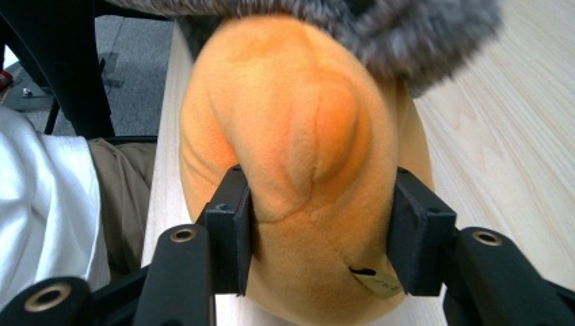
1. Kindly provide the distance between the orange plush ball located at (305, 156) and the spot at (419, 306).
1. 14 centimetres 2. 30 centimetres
1
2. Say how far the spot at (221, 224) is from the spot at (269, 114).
3 centimetres
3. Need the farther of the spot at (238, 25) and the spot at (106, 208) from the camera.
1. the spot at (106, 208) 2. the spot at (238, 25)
1
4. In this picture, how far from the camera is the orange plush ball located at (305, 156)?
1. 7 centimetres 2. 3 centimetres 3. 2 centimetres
1
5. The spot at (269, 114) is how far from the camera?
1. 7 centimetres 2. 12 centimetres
1
